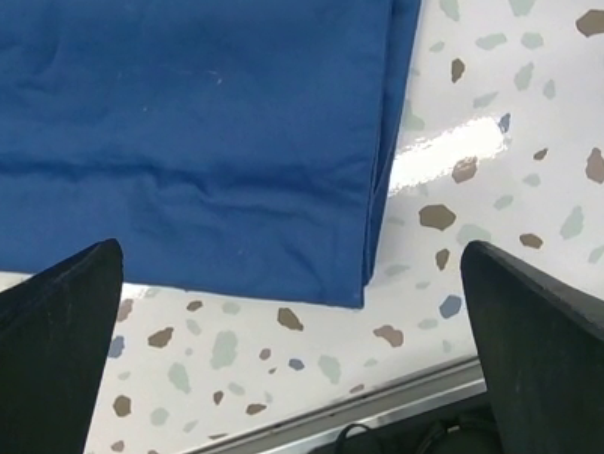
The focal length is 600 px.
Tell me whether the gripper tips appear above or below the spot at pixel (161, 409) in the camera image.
above
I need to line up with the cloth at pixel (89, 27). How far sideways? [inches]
left 4.5
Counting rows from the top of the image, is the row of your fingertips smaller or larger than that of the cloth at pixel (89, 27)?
larger
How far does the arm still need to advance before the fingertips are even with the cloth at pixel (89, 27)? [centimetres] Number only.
19.3
